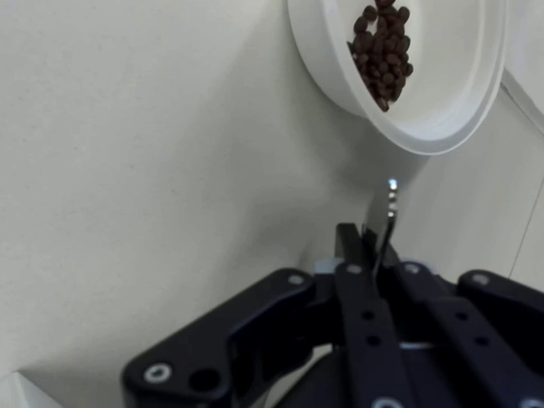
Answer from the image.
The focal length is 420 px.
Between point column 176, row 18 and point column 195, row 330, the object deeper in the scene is point column 176, row 18.
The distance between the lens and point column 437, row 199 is three hundred ten millimetres.
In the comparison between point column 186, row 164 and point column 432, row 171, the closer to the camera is point column 186, row 164.
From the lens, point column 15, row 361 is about one hundred forty-eight millimetres away.
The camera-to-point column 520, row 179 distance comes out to four hundred millimetres.
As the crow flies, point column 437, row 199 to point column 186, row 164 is two hundred seven millimetres.
